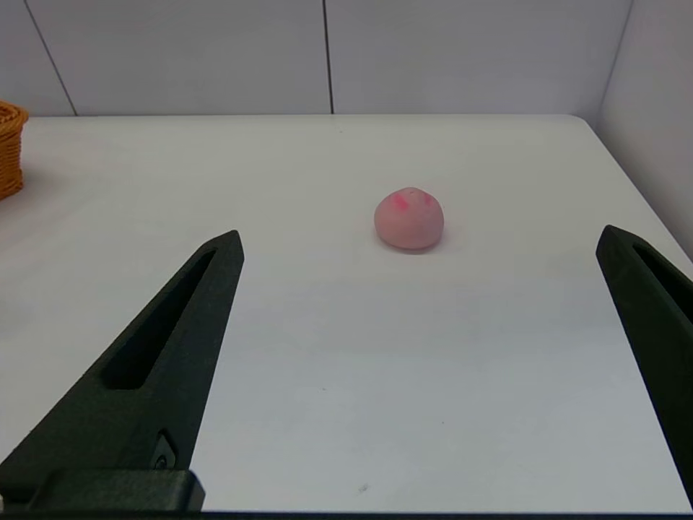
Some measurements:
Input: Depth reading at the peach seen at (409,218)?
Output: 39.8 centimetres
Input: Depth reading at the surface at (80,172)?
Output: 56.8 centimetres
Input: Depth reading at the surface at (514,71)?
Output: 61.2 centimetres
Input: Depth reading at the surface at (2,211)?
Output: 50.8 centimetres
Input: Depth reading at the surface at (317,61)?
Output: 62.6 centimetres
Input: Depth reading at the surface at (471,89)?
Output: 63.2 centimetres
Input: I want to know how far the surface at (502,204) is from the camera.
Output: 47.2 centimetres
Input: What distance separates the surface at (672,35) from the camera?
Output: 45.7 centimetres
